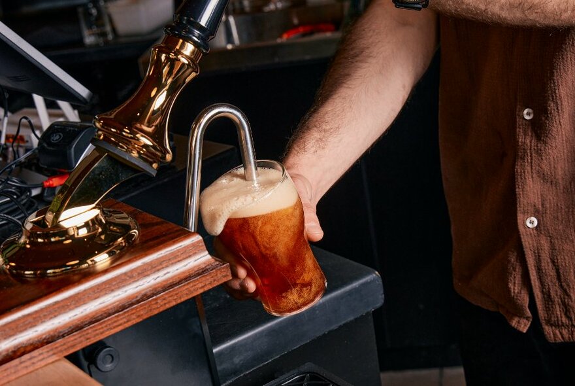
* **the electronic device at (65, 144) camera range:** 128 cm
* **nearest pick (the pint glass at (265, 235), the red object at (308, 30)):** the pint glass
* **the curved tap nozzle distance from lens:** 94 cm
